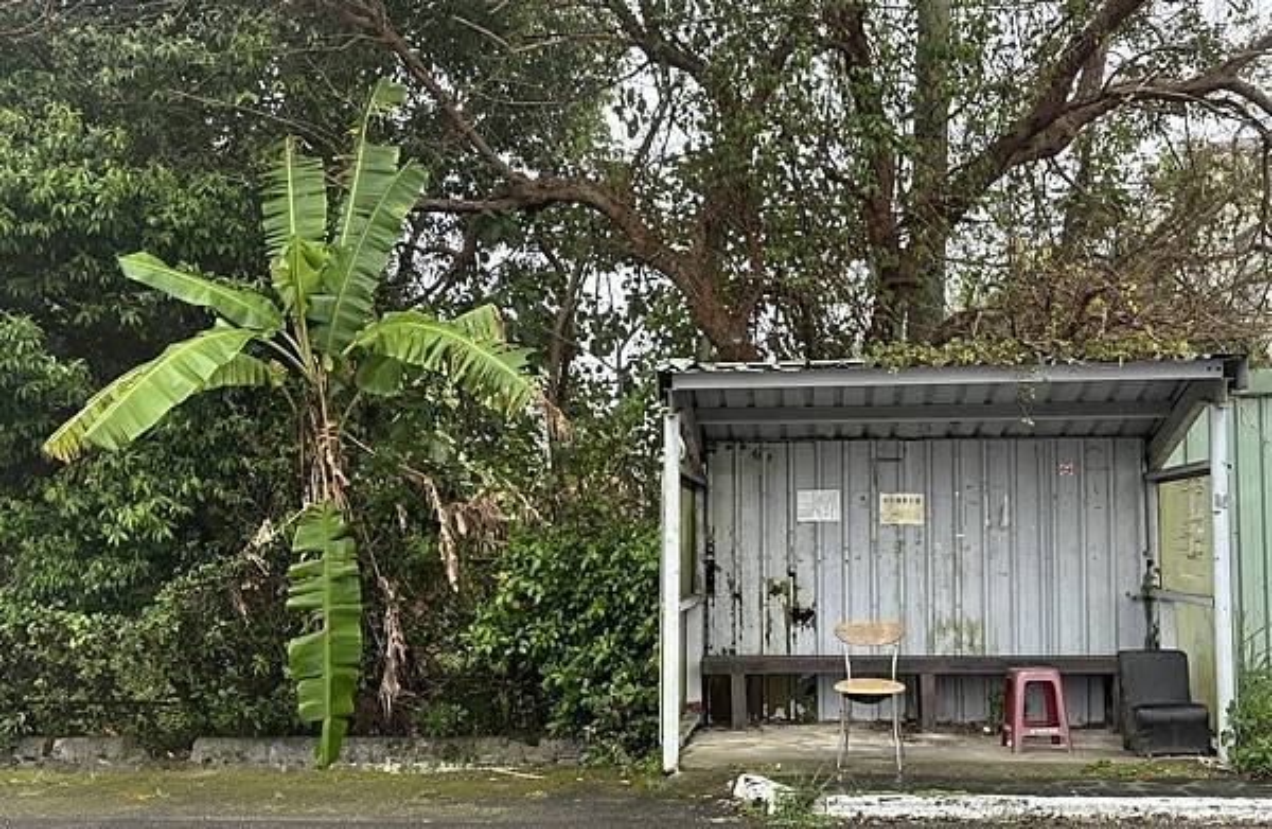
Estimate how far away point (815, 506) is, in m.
10.930
